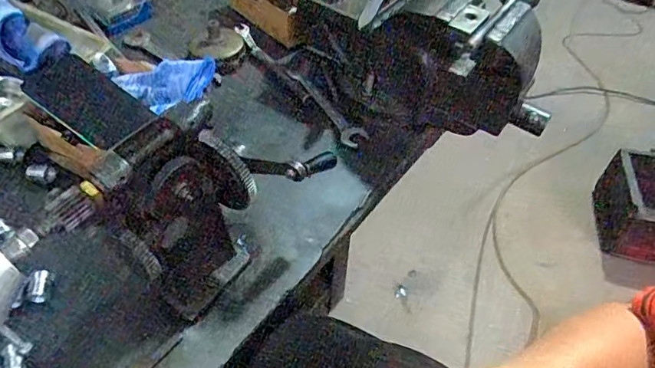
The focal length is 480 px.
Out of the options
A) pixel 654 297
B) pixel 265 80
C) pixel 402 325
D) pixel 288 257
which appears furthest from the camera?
pixel 402 325

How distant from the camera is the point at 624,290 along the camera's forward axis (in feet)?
3.873

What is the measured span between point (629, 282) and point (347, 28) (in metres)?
1.028

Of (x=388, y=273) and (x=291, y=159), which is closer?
(x=291, y=159)

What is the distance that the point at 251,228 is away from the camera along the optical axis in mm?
484

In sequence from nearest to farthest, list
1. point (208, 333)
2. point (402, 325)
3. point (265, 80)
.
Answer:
point (208, 333)
point (265, 80)
point (402, 325)

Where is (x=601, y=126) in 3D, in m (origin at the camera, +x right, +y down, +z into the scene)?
(0.858, -0.179, 1.498)

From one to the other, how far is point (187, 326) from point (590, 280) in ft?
3.582

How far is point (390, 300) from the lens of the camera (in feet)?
3.597

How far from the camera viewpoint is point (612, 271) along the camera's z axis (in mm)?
1184

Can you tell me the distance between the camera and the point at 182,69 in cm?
55.7

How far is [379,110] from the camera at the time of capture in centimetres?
61.6

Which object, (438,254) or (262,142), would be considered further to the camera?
(438,254)

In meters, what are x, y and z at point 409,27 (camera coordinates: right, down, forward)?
(0.090, -0.170, 0.521)

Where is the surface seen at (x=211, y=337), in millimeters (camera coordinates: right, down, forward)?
(-101, 134, 416)

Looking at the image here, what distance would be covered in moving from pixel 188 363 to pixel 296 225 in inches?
6.74

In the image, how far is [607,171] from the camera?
1.205 metres

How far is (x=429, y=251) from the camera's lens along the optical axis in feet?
3.904

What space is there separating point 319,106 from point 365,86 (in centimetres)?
6.4

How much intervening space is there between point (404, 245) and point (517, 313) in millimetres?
297

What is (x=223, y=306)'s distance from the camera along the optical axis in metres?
0.433

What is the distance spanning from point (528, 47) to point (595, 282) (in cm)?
91.3
